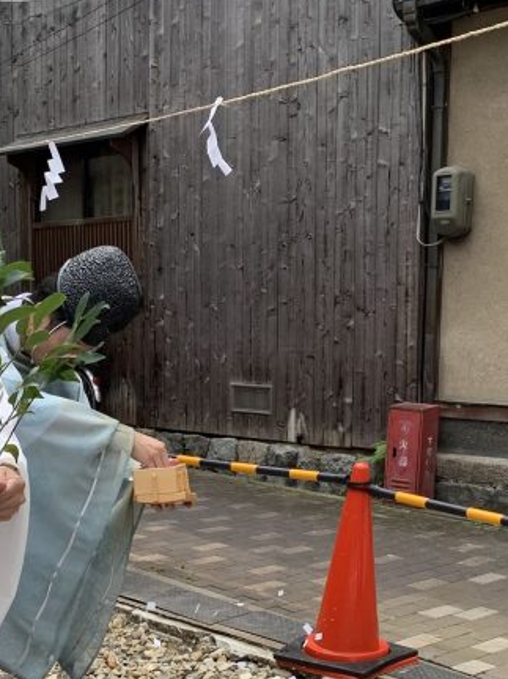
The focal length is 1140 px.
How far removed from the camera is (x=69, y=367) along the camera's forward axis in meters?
2.53

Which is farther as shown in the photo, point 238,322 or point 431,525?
point 238,322

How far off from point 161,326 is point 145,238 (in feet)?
2.94

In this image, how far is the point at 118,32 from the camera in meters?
11.7

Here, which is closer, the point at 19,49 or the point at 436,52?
the point at 436,52

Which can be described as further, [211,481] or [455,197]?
[211,481]

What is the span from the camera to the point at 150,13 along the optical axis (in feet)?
37.4

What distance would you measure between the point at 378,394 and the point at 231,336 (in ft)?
5.86

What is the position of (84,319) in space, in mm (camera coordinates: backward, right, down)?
(-2527, -377, -44)

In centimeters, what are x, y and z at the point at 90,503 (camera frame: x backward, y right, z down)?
(-329, -48, 48)

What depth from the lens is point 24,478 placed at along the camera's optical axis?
7.81ft

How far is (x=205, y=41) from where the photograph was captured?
35.6 ft

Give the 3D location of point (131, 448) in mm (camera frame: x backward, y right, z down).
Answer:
(-3315, -360, 319)

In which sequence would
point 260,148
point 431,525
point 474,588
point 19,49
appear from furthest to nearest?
point 19,49 > point 260,148 > point 431,525 > point 474,588

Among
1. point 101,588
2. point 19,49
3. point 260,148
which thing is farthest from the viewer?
point 19,49

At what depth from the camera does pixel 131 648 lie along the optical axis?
5.32m

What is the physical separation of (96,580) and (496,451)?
231 inches

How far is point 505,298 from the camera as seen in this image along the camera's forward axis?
8657 mm

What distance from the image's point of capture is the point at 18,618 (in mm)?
3289

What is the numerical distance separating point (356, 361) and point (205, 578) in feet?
10.7

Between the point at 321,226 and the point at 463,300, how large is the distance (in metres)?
1.52

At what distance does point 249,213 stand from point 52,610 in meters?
7.40

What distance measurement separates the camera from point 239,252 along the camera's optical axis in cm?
1049
